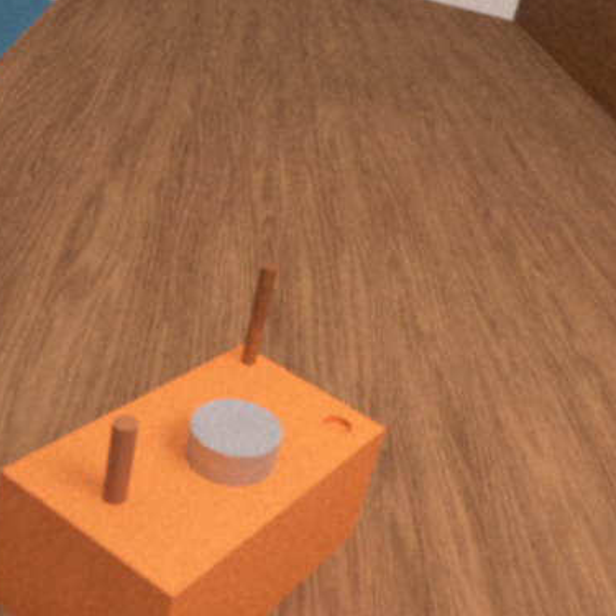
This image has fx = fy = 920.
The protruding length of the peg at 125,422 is 0.034 m.
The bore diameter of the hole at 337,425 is 0.013 m.
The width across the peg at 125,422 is 0.009 m.
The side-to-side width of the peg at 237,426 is 0.036 m.
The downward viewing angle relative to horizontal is 29 deg.
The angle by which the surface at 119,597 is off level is 90 deg.
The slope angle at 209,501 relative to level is 0 deg.
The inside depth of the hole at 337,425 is 0.003 m.
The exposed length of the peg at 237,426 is 0.015 m.
